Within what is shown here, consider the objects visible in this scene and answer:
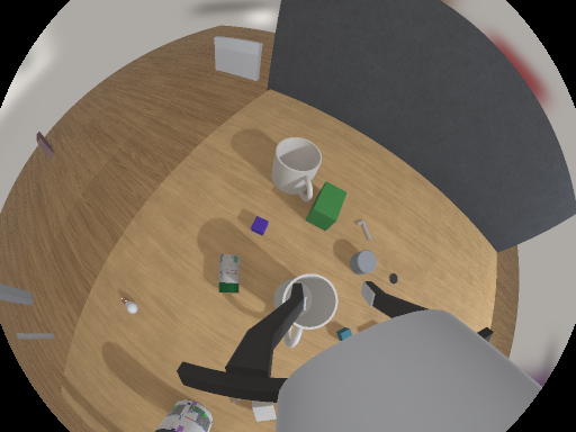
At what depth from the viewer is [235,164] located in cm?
39.1

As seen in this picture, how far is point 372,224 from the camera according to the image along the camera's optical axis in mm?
391

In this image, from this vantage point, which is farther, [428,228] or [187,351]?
[428,228]

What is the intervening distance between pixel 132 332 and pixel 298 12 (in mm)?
781

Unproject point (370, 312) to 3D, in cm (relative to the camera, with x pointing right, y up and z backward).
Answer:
(16.1, -18.7, -31.5)

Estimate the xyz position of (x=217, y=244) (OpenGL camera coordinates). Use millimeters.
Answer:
(-124, -51, -320)

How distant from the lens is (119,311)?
0.752 ft

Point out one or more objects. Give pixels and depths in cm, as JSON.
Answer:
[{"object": "block", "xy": [343, 333], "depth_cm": 27.5}, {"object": "hex key", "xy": [365, 228], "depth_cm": 37.8}, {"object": "cube", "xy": [259, 225], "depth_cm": 32.3}, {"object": "mug", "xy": [315, 300], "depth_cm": 29.0}, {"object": "cylinder", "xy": [363, 262], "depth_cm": 31.9}, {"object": "battery", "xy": [228, 273], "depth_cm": 27.4}]

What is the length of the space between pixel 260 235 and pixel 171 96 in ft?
7.46

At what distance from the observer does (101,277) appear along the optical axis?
9.52 inches

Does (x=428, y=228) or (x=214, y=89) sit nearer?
(x=428, y=228)

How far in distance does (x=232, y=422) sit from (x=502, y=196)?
2.989ft

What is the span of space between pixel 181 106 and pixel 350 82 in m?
1.88

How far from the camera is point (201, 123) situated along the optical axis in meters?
1.47

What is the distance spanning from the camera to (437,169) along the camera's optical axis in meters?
0.45

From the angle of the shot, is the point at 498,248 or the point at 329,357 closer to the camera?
the point at 329,357

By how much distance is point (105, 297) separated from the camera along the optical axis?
0.751ft

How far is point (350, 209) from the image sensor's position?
39.5 cm
